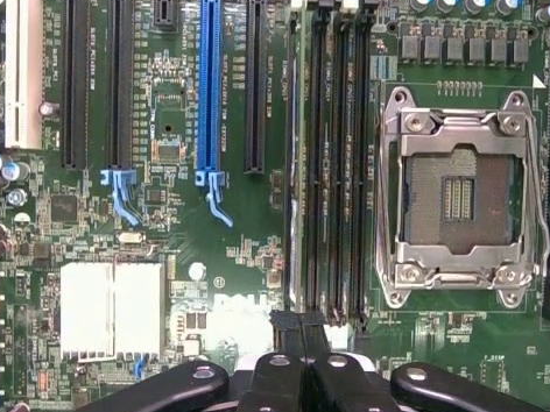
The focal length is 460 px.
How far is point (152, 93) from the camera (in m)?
0.213
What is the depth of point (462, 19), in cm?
21.7
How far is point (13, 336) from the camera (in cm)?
21.3
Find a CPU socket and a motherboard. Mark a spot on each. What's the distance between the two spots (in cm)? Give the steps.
CPU socket: at (460, 224), depth ≈ 21.6 cm
Motherboard: at (354, 111), depth ≈ 21.4 cm
Offset in the image plane ≈ 7.3 cm
Depth offset = 21.6 − 21.4 = 0.2 cm
Straight-line distance = √(offset in the image plane² + depth offset²) = √(7.3² + 0.2²) = 7.3 cm
